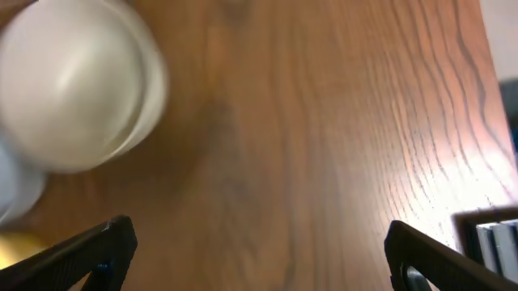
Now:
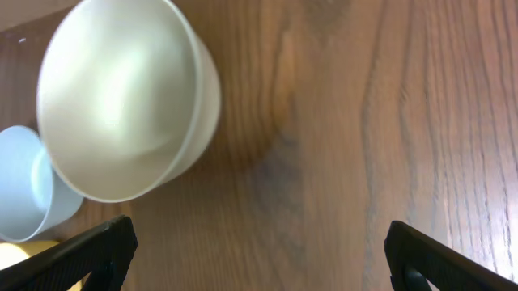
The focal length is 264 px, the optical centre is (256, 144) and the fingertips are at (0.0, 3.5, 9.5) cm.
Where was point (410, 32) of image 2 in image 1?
[293, 23]
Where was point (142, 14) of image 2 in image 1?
[87, 16]
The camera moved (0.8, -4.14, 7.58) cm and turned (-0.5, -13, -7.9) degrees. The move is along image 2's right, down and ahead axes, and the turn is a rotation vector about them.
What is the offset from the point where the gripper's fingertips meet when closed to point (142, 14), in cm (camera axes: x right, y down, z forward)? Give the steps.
Match in image 1: (87, 16)
Lens distortion: small
Corrected for the turn = (87, 16) rotated by (0.5, 13, 7.9) degrees = (178, 10)
Disparity in x = 178 − 142 = 36 px
Pixels from centre = 178 − 256 = -78 px
Depth = (focal length × move right − pixels from centre × move ahead) ÷ disparity = (264 × 0.8 − (-78) × 7.58) ÷ 36 = (211.2 − (-591.24)) ÷ 36 = 802.44 ÷ 36 = 22.3 cm
Right of the camera = (x − centre x) × depth ÷ focal length = (142 − 256) × 22.3 ÷ 264 = -9.6 cm
Down from the camera = (y − centre y) × depth ÷ focal length = (14 − 144) × 22.3 ÷ 264 = -11.0 cm
From the fingertips = (right, down, depth) − fingertips = (-9.6, -11.0, 22.3) − (0.0, 3.5, 9.5) = (-9.6, -14.5, 12.8) cm
Between the fingers? no
